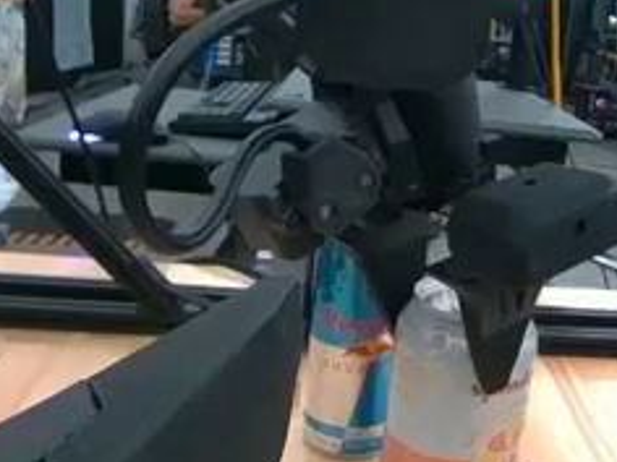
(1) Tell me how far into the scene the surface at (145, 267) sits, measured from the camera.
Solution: The depth of the surface at (145, 267) is 76.3 centimetres.
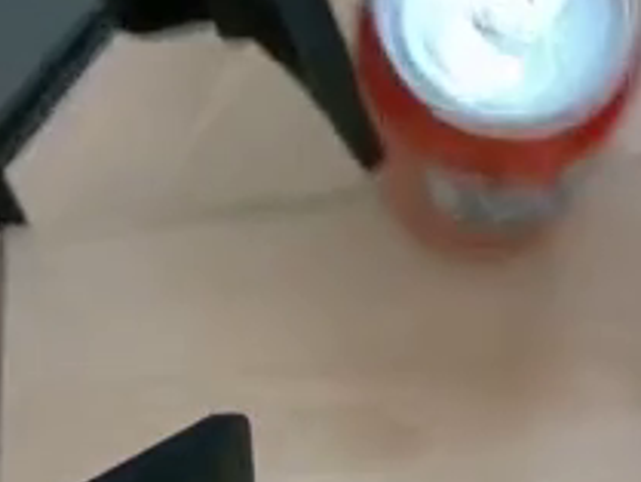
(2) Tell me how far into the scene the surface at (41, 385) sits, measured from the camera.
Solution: The depth of the surface at (41, 385) is 30.6 centimetres.
